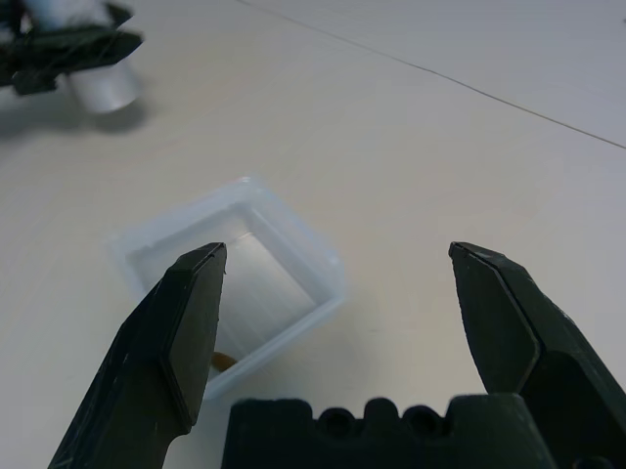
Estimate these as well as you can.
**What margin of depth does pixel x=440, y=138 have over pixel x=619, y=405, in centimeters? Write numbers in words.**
thirty-two centimetres

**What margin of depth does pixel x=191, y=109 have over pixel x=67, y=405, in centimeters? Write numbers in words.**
twenty-two centimetres

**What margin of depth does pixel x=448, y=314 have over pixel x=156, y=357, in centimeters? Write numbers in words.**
seventeen centimetres

